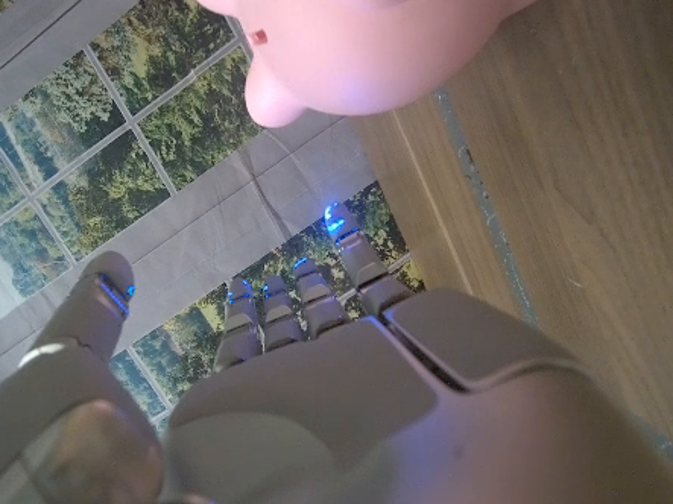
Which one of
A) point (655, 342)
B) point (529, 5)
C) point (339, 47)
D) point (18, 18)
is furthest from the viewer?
point (18, 18)

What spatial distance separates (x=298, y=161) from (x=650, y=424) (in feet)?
1.401

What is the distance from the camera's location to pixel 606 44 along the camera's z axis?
0.156 m

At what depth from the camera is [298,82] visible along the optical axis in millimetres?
152

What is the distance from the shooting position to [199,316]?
1.699 ft

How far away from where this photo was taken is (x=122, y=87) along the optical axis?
451 mm

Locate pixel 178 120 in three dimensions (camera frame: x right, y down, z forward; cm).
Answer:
(-23.6, -18.0, 47.2)

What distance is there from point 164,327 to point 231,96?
348mm

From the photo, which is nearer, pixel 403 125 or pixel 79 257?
pixel 403 125

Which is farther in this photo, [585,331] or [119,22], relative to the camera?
[119,22]

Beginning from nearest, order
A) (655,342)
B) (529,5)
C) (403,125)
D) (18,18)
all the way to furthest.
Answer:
(529,5), (655,342), (403,125), (18,18)

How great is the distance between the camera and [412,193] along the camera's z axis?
0.428m

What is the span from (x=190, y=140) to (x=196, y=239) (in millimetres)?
137

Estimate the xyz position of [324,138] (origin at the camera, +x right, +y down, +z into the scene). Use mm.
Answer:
(-24, -155, 519)

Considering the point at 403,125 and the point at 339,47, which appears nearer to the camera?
the point at 339,47

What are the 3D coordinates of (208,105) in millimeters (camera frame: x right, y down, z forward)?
(-190, -199, 477)

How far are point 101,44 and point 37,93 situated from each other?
0.118 m

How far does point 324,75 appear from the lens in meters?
0.142

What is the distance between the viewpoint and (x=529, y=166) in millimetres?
227

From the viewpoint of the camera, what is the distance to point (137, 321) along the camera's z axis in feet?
1.641

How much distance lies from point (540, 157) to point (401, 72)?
114 mm

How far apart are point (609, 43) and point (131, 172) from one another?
1.709 feet

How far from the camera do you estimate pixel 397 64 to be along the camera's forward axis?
138 mm
